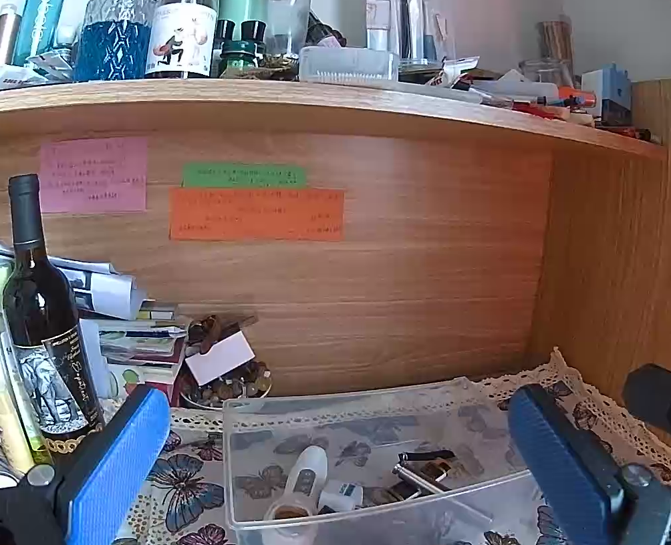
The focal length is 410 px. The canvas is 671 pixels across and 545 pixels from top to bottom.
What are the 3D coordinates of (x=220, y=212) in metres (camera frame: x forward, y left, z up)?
(0.461, 0.134, 0.069)

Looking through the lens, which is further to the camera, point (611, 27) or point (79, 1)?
point (611, 27)

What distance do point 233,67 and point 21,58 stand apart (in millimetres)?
231

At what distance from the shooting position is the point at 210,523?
0.940ft

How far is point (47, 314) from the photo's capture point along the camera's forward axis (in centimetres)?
26.7

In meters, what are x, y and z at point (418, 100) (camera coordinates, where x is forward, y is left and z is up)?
(0.262, -0.057, 0.119)

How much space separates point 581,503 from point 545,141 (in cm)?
37.3

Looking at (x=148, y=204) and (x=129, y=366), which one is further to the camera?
(x=148, y=204)

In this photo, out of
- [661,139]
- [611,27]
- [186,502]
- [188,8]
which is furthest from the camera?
[611,27]

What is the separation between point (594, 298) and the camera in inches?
18.25

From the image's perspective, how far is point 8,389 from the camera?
11.46 inches

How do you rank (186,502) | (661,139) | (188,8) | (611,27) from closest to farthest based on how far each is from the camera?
(188,8) → (186,502) → (661,139) → (611,27)

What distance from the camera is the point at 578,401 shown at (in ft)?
1.537

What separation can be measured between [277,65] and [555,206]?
461mm

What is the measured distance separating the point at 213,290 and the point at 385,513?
332 millimetres

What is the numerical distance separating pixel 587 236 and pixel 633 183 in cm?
10.8

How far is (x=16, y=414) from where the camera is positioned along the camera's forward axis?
0.962 ft

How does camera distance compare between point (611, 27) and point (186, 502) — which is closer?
point (186, 502)

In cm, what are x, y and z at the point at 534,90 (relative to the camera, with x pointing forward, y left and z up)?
(31.4, -18.0, 16.5)

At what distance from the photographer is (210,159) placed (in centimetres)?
44.2

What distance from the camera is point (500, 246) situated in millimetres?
556

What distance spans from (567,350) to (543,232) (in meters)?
0.182

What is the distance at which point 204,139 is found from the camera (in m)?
0.433
